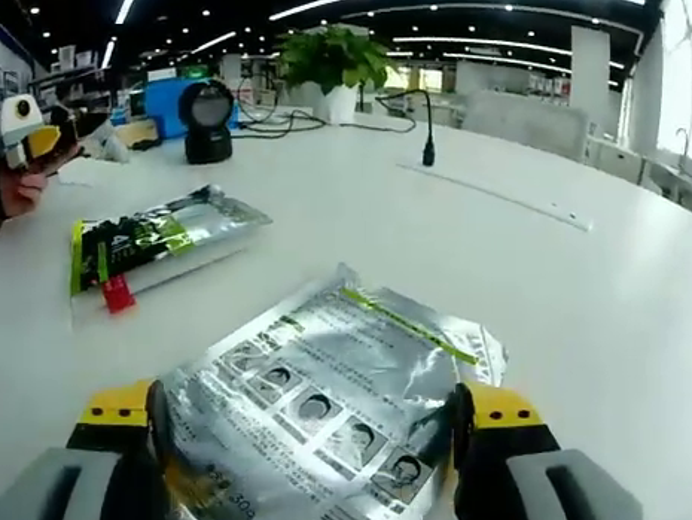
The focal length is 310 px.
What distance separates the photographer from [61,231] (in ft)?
0.78

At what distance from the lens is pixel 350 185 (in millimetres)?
360

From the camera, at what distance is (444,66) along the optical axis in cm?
448.4

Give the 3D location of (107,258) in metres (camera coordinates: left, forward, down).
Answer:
(0.166, 0.176, 0.002)

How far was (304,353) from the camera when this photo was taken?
0.14 metres

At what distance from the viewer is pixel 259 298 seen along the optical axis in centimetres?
17.9

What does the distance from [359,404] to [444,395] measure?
3.5 cm

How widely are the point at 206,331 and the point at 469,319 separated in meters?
0.14

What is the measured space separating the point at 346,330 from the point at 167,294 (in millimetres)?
113

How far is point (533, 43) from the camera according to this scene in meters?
3.75

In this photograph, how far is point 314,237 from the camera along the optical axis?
24.6 centimetres

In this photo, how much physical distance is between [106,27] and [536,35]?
7.53 m

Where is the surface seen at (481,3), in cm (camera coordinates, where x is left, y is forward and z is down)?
(-213.3, 321.0, -372.1)

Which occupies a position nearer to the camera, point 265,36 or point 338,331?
point 338,331

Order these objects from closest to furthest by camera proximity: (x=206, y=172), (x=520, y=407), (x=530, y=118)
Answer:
(x=520, y=407) → (x=206, y=172) → (x=530, y=118)

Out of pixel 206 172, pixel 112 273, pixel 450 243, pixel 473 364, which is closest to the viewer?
pixel 473 364

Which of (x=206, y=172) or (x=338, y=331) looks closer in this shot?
(x=338, y=331)

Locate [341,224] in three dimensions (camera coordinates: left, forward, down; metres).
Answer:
(0.004, 0.269, -0.030)

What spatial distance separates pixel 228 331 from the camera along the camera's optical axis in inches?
5.99

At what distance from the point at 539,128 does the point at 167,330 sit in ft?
3.51

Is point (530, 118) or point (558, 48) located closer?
point (530, 118)

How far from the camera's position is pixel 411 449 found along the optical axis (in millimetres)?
97

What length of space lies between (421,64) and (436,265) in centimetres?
566.1
